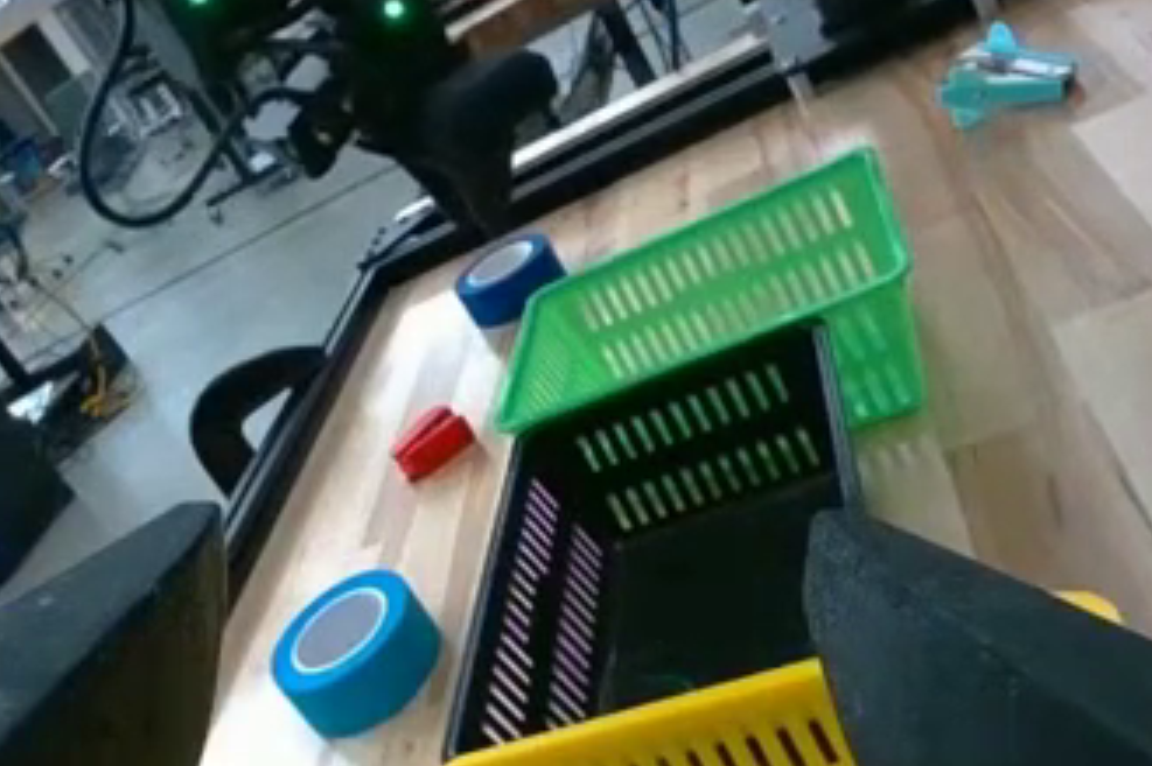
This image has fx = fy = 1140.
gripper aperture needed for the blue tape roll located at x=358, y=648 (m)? Approx. 0.058 meters
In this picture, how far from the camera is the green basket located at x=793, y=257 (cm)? Approx. 45.9 centimeters
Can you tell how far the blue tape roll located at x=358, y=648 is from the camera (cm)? Approx. 40.9 centimeters
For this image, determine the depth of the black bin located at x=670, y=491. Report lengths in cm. Approx. 40.1 centimeters
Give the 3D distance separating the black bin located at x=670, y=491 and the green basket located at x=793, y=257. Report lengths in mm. Approx. 124 millimeters
